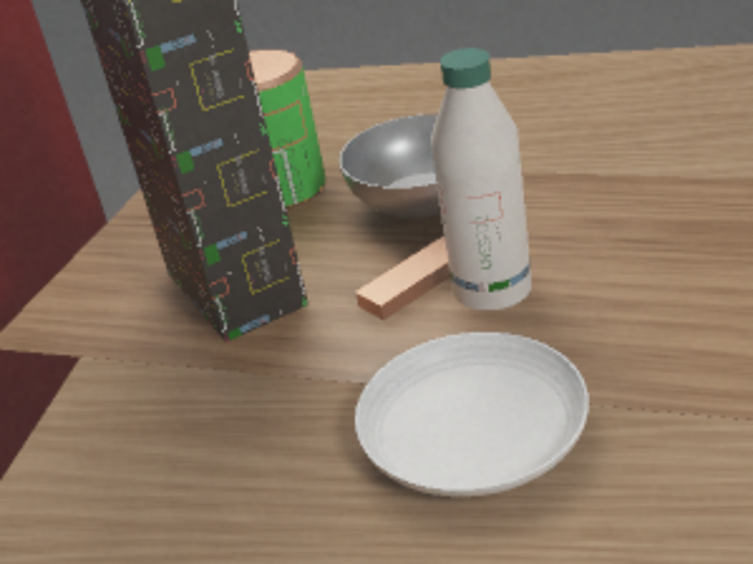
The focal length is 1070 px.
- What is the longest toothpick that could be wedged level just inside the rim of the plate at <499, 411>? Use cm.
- 13.0 cm
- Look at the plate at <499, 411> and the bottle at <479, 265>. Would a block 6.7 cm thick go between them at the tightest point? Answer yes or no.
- no
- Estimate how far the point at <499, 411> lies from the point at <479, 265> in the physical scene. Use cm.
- 11.0 cm
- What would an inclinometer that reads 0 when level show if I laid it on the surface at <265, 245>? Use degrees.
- 90°
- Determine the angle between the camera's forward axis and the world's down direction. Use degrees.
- 56°
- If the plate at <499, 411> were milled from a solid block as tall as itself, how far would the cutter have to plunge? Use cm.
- 1.5 cm
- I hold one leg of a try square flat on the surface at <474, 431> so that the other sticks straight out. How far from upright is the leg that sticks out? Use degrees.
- 0°
